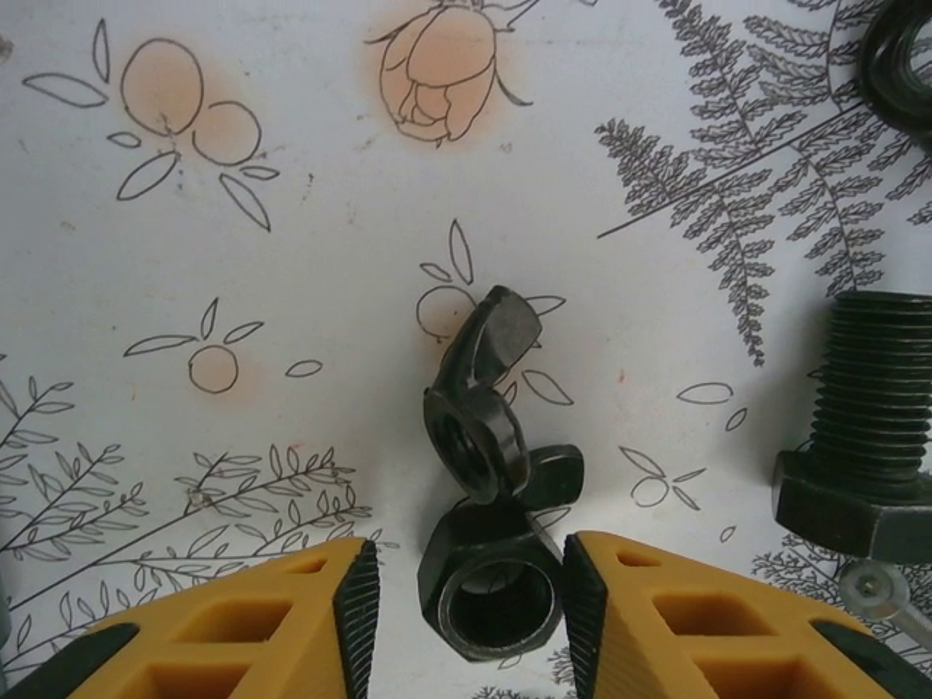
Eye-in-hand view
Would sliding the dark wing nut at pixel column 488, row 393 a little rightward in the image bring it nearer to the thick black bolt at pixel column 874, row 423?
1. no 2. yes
2
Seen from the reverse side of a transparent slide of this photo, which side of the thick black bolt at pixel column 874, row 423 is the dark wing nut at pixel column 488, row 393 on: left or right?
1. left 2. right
2
